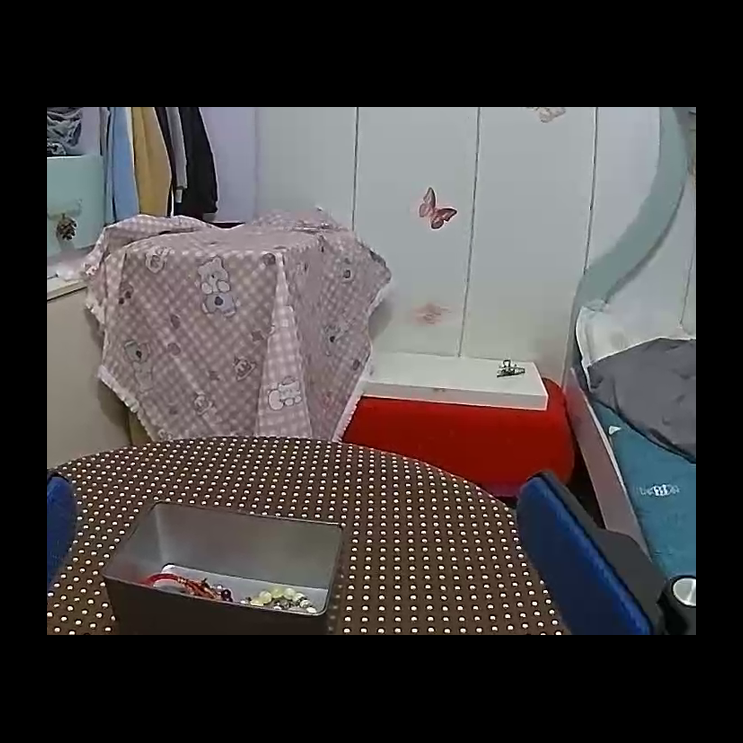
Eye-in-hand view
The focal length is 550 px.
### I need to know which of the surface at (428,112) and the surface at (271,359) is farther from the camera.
The surface at (428,112)

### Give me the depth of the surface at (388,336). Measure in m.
1.91 m

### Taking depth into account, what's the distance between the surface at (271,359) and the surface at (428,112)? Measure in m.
1.02 m

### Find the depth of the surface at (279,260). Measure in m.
1.13 m

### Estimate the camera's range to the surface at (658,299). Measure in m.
1.70 m

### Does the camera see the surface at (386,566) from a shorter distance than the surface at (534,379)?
Yes

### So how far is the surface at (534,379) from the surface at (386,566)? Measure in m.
1.36 m

